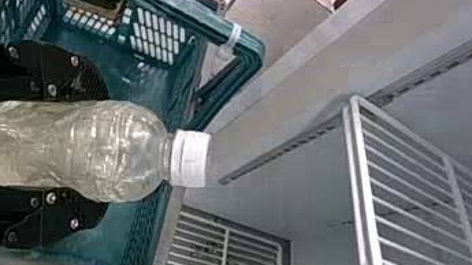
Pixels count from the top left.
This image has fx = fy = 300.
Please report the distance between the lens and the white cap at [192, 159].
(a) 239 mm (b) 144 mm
b
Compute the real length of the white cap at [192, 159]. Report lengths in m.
0.028 m
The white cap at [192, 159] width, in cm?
1.7 cm
